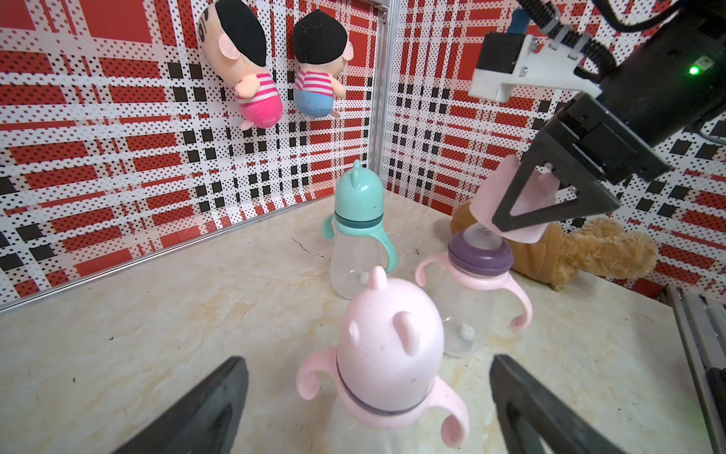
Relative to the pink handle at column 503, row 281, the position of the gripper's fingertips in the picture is lower.
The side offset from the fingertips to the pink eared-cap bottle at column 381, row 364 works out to 0.008 m to the right.
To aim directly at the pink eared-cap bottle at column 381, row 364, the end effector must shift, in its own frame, down.
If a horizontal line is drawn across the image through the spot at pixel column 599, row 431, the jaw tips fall above it.
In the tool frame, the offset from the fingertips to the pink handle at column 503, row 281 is 0.146 m to the right, 0.087 m down and 0.156 m forward.
